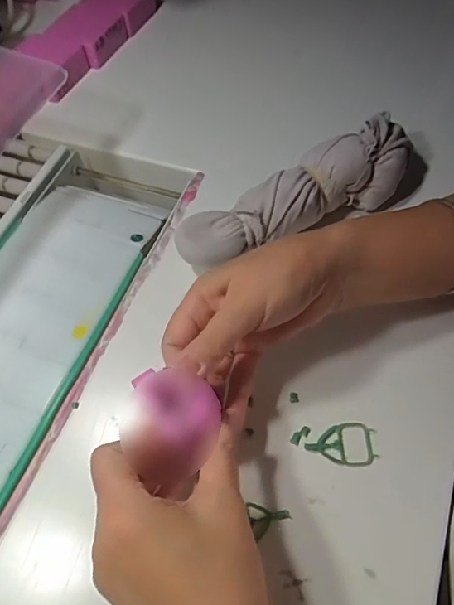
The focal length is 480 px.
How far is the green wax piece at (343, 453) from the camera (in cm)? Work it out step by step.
Endpoints: (304, 448), (372, 443)
Actual size ≈ 4.5 cm
Apparent size = sqrt((372 - 304)^2 + (448 - 443)^2) = 68 px
Distance from the camera = focal length * actual size / apparent size = 480 * 4.5 / 68 = 31.8 cm
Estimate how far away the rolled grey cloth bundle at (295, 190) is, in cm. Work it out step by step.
Endpoints: (184, 260), (410, 143)
Actual size ≈ 20.9 cm
Apparent size = sqrt((410 - 184)^2 + (260 - 143)^2) = 254 px
Distance from the camera = focal length * actual size / apparent size = 480 * 20.9 / 254 = 39.5 cm
